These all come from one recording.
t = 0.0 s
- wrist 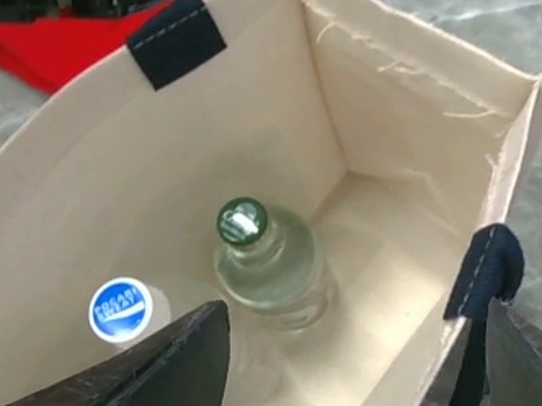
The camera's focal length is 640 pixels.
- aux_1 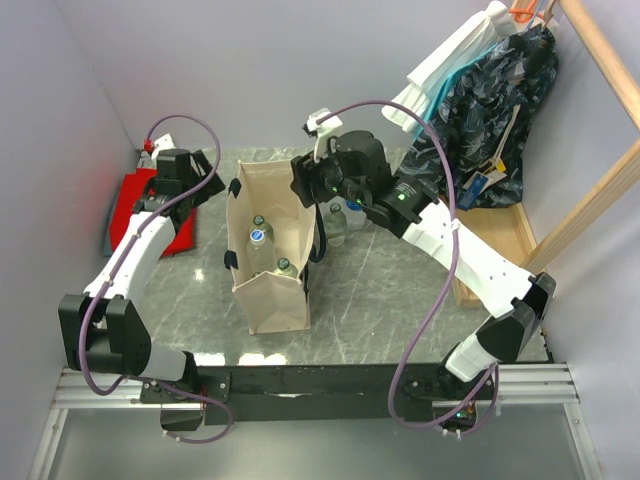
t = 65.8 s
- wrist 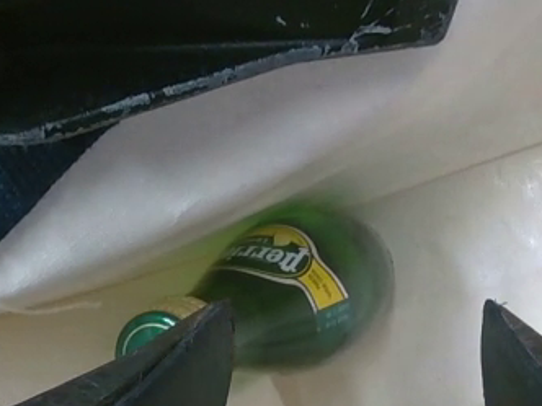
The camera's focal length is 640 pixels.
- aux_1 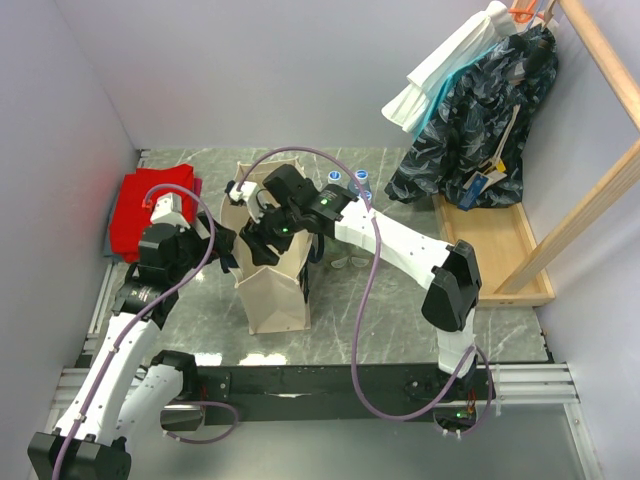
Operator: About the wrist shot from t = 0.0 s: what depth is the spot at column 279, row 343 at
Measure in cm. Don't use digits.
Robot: Forty-eight centimetres
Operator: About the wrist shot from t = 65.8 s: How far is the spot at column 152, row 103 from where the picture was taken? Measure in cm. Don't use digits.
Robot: Ten centimetres
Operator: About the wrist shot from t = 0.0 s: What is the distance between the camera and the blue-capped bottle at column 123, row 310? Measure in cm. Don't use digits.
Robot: Twenty-nine centimetres
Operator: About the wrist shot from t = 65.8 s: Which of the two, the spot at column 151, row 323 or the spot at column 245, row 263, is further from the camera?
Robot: The spot at column 245, row 263
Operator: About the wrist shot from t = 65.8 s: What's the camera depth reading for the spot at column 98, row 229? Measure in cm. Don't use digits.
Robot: Fourteen centimetres
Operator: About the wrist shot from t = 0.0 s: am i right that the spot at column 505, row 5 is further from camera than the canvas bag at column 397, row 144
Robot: Yes
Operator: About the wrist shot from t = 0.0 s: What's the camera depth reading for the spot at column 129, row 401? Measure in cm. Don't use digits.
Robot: Nine centimetres
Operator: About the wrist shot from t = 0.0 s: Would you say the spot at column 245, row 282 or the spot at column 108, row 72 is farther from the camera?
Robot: The spot at column 245, row 282
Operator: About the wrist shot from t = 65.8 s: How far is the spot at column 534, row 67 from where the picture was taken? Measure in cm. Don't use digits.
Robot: Twenty-one centimetres
